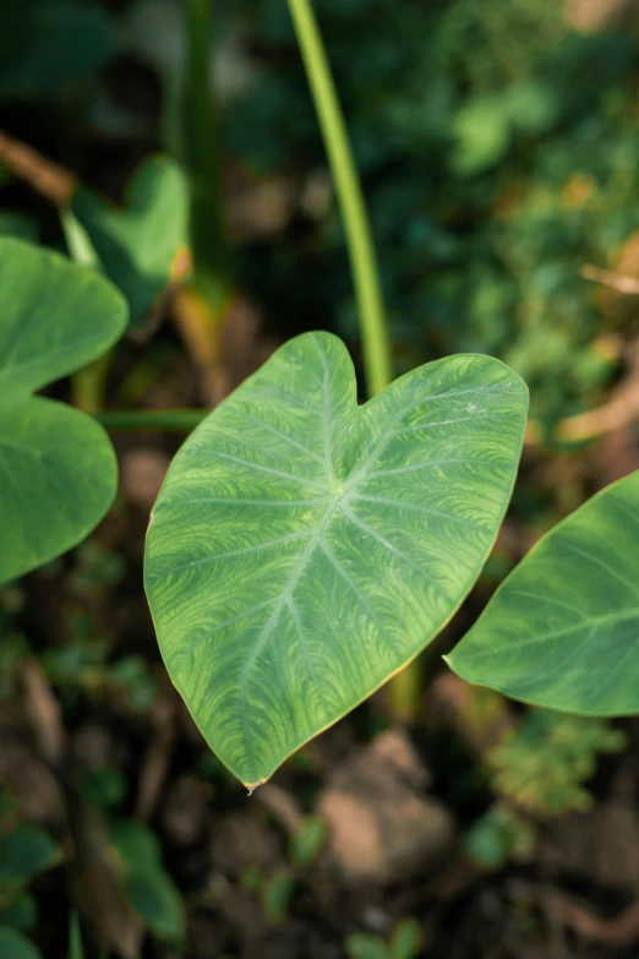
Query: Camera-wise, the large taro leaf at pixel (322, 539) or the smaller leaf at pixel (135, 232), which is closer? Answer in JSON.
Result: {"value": "large taro leaf"}
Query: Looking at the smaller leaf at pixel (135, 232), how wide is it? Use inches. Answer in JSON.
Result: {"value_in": 4.0}
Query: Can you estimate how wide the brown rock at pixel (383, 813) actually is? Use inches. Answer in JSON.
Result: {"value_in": 3.0}
